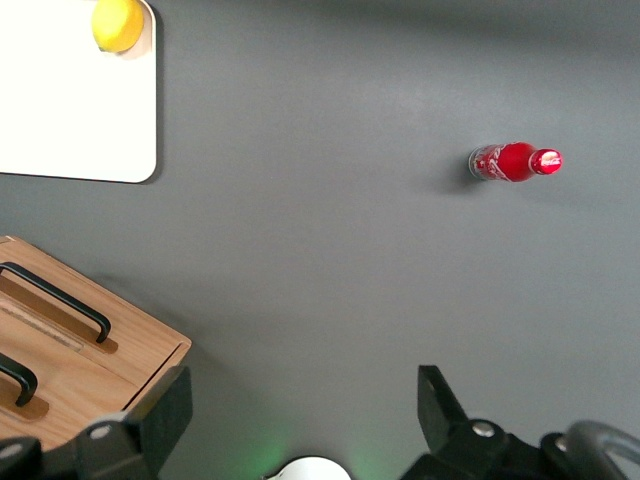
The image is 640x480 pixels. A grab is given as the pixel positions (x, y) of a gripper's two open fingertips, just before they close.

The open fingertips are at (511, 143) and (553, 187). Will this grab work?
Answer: Yes

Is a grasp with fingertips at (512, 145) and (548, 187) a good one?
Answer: Yes

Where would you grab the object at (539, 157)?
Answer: [[528, 184], [531, 141]]

